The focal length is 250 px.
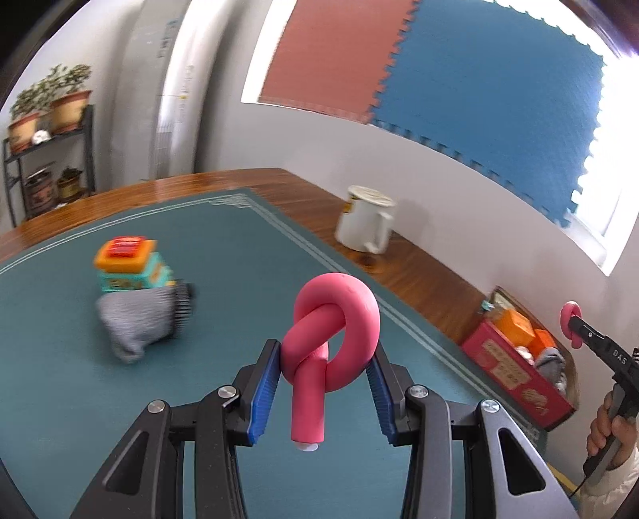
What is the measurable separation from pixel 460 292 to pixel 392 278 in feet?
0.513

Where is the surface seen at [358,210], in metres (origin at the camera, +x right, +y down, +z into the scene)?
(0.061, -0.119, 0.402)

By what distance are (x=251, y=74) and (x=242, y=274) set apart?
1.021 metres

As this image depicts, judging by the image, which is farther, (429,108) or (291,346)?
(429,108)

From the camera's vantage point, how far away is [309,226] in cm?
46.5

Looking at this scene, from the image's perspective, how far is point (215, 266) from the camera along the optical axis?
303 mm

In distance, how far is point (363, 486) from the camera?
5.62 inches

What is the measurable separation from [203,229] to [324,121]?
0.502 metres

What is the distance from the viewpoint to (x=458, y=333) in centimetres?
32.5

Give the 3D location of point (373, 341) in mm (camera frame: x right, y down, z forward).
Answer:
(20, 24, 94)

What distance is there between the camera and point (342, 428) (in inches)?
7.19

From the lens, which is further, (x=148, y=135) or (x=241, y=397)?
(x=148, y=135)

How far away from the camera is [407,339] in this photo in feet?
0.947

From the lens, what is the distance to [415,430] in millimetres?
61

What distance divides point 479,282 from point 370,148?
1.370 feet

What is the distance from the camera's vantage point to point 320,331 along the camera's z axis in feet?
0.323

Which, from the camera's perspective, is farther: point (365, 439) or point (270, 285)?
point (270, 285)
